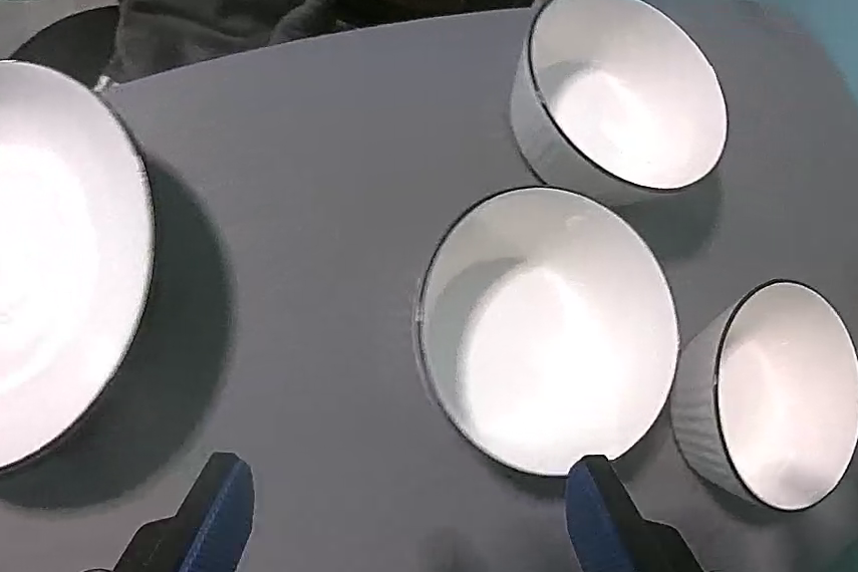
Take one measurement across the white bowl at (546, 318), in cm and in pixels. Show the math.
Real size ≈ 10.2 cm
Edge pixels: (425, 370), (668, 288)
Size in pixels = √((668 − 425)² + (370 − 288)²) = 256 px
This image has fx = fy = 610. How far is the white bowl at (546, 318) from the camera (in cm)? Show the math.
Distance = focal length × real size ÷ size in pixels = 610 × 10.2 ÷ 256 = 24.3 cm
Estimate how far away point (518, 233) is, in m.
0.24
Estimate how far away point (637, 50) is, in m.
0.27
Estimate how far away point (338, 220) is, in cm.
25.9
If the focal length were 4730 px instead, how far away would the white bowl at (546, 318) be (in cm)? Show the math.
Distance = focal length × real size ÷ size in pixels = 4730 × 10.2 ÷ 256 = 188.5 cm
